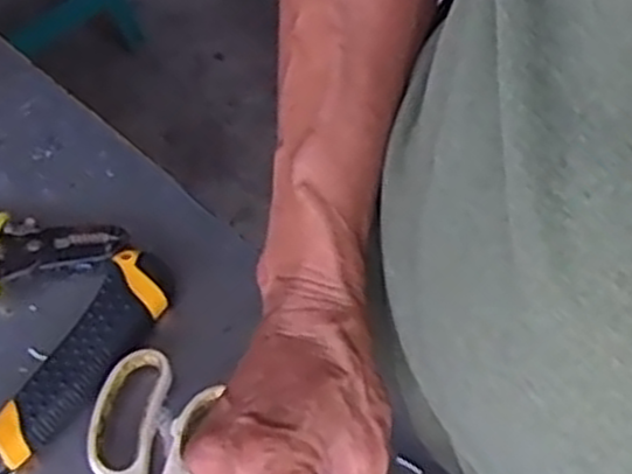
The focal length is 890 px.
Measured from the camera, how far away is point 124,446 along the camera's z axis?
48.0 cm

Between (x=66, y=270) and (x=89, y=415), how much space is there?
97 millimetres

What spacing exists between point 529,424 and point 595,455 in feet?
0.072

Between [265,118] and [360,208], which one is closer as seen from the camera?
[360,208]

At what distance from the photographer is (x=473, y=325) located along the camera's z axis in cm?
29.7

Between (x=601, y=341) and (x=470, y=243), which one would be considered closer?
(x=601, y=341)

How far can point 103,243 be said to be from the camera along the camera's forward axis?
53.6 cm

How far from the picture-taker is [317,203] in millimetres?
376

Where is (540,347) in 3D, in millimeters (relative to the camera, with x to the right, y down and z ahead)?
(68, 34, 273)

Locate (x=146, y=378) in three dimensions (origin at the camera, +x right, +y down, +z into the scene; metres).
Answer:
(-0.094, 0.079, 0.497)

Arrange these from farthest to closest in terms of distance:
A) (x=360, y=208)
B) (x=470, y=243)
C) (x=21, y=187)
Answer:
(x=21, y=187)
(x=360, y=208)
(x=470, y=243)

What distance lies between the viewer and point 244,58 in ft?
5.483

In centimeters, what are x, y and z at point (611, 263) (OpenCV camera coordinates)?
(8.5, 0.7, 25.7)

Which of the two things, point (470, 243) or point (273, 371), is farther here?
point (273, 371)

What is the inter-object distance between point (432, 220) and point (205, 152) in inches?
50.30

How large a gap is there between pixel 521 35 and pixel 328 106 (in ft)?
0.413

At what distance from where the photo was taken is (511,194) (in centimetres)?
27.0

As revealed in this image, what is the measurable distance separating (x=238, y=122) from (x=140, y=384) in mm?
1129

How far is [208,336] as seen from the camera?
1.676ft

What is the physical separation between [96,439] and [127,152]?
8.00 inches

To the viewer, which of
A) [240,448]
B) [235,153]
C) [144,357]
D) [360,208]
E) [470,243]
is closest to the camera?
[470,243]

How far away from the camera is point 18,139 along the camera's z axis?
1.952ft

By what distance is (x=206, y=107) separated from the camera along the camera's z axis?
1605mm
